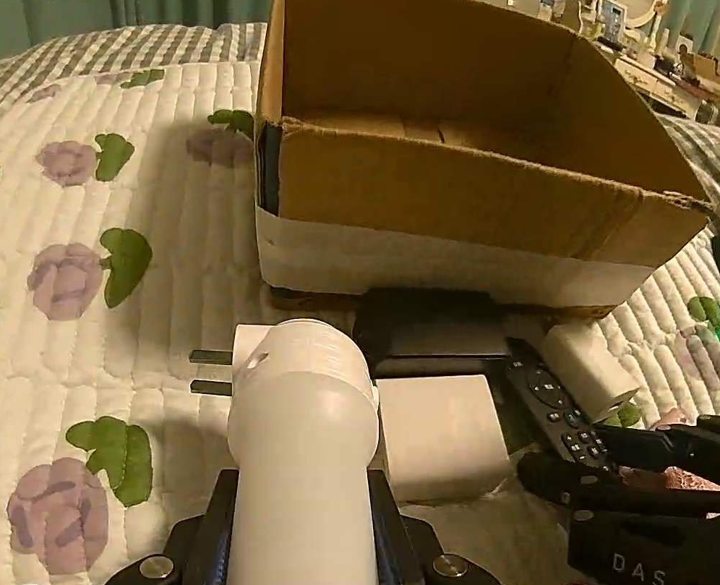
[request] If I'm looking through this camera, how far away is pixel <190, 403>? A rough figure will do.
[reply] 169 millimeters
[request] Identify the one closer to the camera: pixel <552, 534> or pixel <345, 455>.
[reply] pixel <345, 455>
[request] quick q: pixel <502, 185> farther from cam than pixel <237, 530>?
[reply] yep
